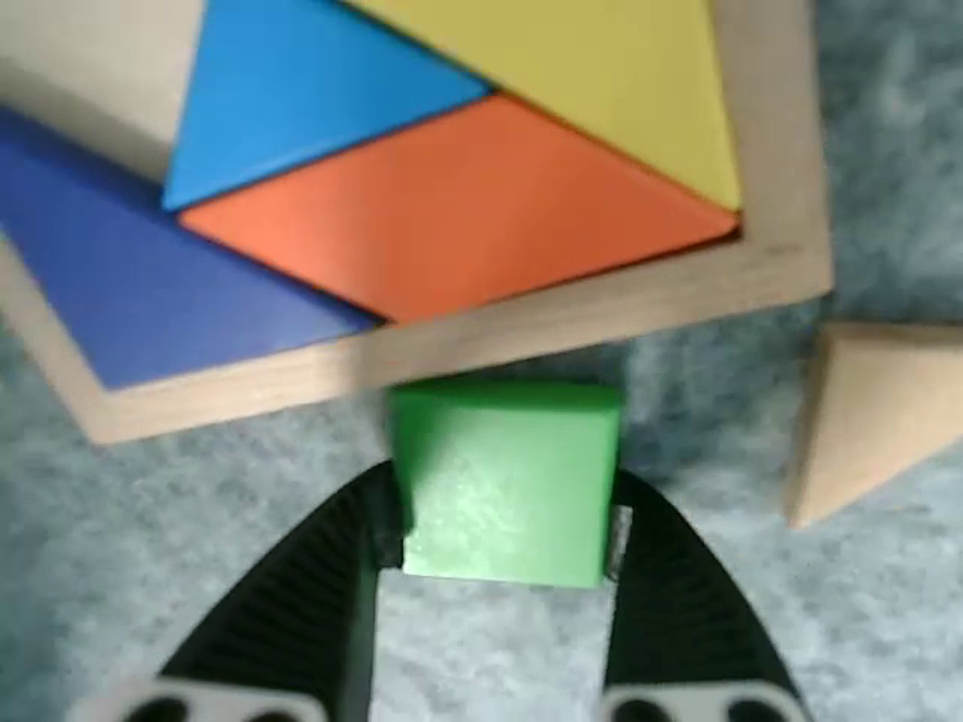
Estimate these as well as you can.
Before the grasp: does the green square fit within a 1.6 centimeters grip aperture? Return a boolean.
False
